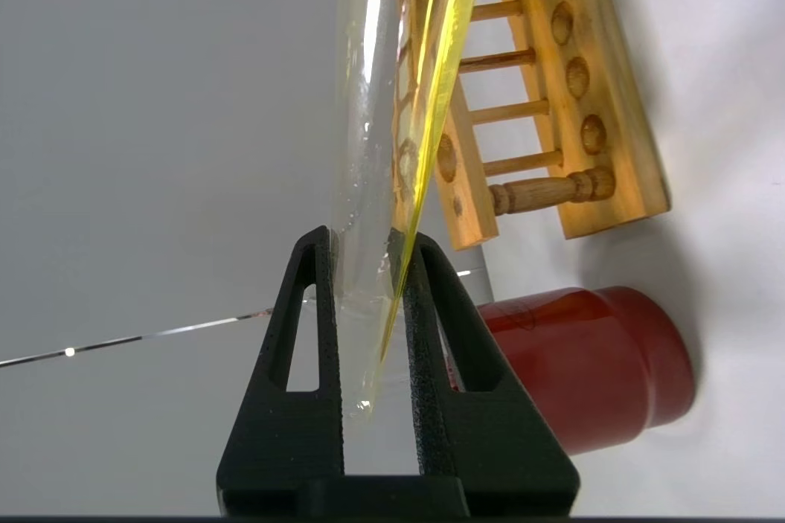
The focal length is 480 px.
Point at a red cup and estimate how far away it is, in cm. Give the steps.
Pixel: (591, 344)
Opposite edges: (564, 290), (632, 439)
Span in the image = √((632 − 564)² + (439 − 290)²) = 164 px
Physical span ≈ 7.3 cm
Distance = focal length × physical span ÷ span in the image = 480 × 7.3 ÷ 164 = 21.4 cm
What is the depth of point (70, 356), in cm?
40.8
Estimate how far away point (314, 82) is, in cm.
44.2
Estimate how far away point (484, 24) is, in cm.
34.3
